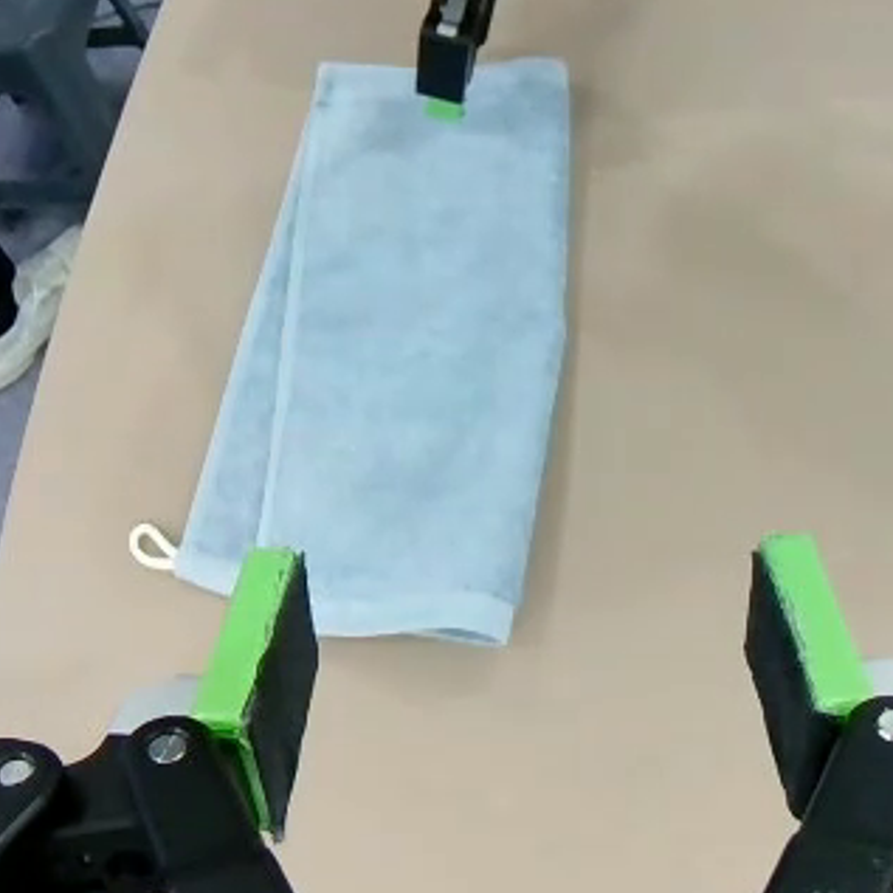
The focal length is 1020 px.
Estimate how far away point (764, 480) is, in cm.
53.3
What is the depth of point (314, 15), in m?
0.677
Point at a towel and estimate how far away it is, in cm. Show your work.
Location: (392, 356)
Edge pixels: (249, 312), (562, 370)
Size in the image = sqrt((562 - 249)^2 + (370 - 312)^2) = 318 px
Real size: about 18.2 cm
Depth = focal length * real size / size in the image = 1020 * 18.2 / 318 = 58.4 cm
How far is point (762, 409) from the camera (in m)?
0.551
